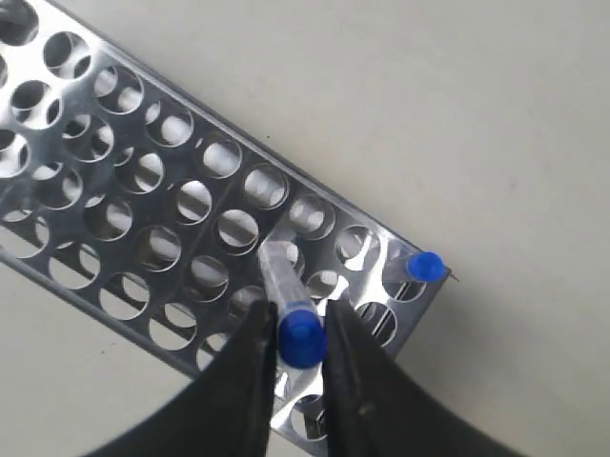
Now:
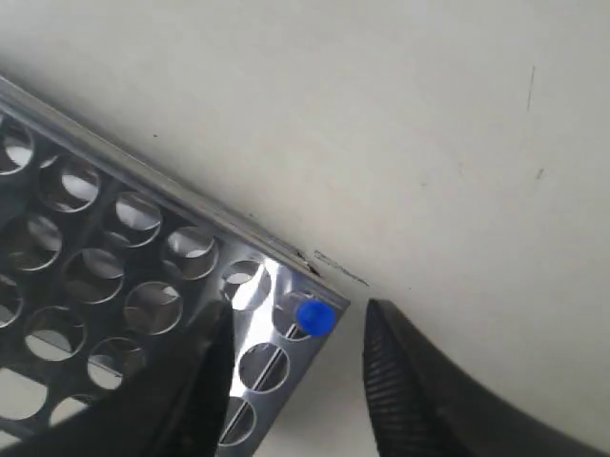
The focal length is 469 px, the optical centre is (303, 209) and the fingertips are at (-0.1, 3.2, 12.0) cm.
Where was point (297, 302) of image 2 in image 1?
[407, 259]
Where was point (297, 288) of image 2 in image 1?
[405, 254]
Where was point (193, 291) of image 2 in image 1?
[313, 252]
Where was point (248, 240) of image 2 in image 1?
[361, 209]
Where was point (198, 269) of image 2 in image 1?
[318, 232]
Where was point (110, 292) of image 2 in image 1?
[248, 247]
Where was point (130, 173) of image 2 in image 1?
[265, 148]
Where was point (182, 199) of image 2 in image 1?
[306, 171]
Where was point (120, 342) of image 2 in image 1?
[254, 290]
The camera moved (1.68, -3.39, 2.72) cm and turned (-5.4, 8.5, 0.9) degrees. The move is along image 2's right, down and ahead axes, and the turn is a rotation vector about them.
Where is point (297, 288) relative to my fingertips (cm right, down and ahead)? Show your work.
Match in image 1: (405, 254)
Lens distortion: small
Without the rotation = (405, 254) rotated by (5.4, -8.5, -0.9) degrees = (334, 208)
Disparity in y = 208 - 288 = -80 px
Pixels from centre = 208 - 209 = -1 px
Depth = (focal length * move down - pixels from centre * move ahead) / disparity = (469 * (-3.39) - (-1) * 2.72) / (-80) = (-1589.91 - (-2.72)) / (-80) = -1587.19 / (-80) = 19.8 cm
Right of the camera = (x - centre x) * depth / focal length = (297 - 303) * 19.8 / 469 = -0.3 cm
Down from the camera = (y - centre y) * depth / focal length = (288 - 209) * 19.8 / 469 = 3.3 cm
Offset = (right, down, depth) - fingertips = (-0.3, 3.3, 19.8) - (-0.1, 3.2, 12.0) = (-0.2, 0.1, 7.8) cm
Would the fingertips close on that exact spot? no
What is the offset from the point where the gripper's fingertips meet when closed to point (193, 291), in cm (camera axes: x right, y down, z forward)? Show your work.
Match in image 1: (313, 252)
Lens distortion: small
Without the rotation = (313, 252) rotated by (5.4, -8.5, -0.9) degrees = (243, 208)
Disparity in y = 208 - 291 = -83 px
Pixels from centre = 208 - 209 = -1 px
Depth = (focal length * move down - pixels from centre * move ahead) / disparity = (469 * (-3.39) - (-1) * 2.72) / (-83) = (-1589.91 - (-2.72)) / (-83) = -1587.19 / (-83) = 19.1 cm
Right of the camera = (x - centre x) * depth / focal length = (193 - 303) * 19.1 / 469 = -4.5 cm
Down from the camera = (y - centre y) * depth / focal length = (291 - 209) * 19.1 / 469 = 3.3 cm
Offset = (right, down, depth) - fingertips = (-4.5, 3.3, 19.1) - (-0.1, 3.2, 12.0) = (-4.4, 0.1, 7.1) cm
Would the fingertips close on that exact spot? no
